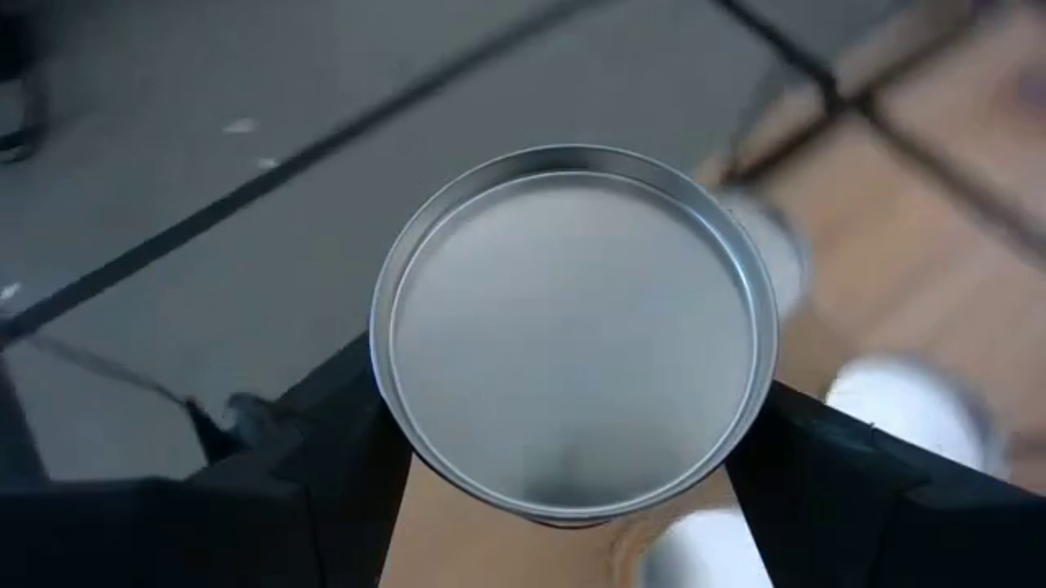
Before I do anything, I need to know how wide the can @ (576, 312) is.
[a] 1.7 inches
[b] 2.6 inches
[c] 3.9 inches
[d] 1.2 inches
[b] 2.6 inches
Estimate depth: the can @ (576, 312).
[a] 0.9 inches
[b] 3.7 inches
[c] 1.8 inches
[b] 3.7 inches
